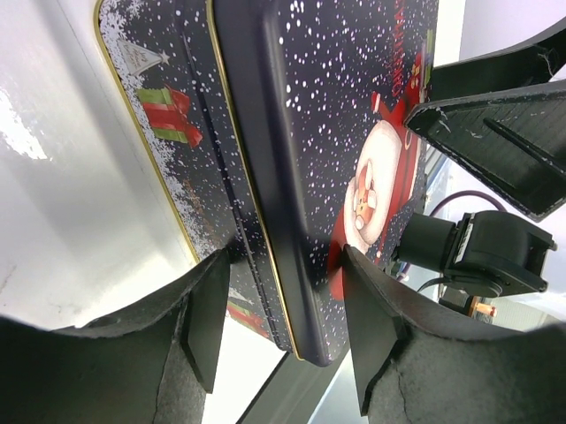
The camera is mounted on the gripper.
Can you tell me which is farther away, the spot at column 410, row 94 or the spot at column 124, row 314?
the spot at column 410, row 94

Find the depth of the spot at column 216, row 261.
4.9 inches

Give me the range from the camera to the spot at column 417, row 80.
7.3 inches

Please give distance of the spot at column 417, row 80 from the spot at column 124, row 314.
7.1 inches

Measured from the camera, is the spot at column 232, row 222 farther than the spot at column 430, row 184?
no

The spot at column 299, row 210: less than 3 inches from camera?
no

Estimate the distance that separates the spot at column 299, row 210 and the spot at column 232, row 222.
1.2 inches

